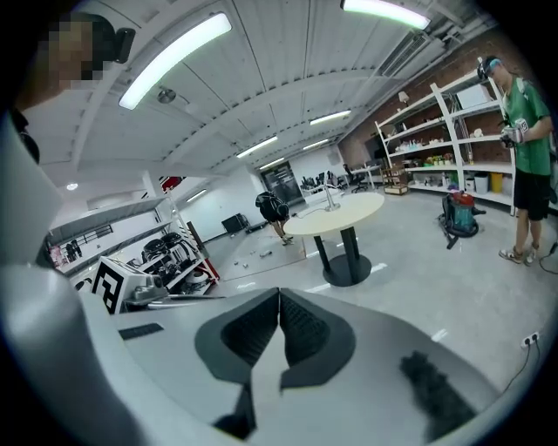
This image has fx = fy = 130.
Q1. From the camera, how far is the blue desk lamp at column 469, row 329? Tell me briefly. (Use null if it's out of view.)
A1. null

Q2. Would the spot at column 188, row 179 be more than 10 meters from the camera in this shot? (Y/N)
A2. N

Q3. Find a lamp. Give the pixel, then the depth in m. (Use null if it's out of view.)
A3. column 330, row 202, 1.21 meters

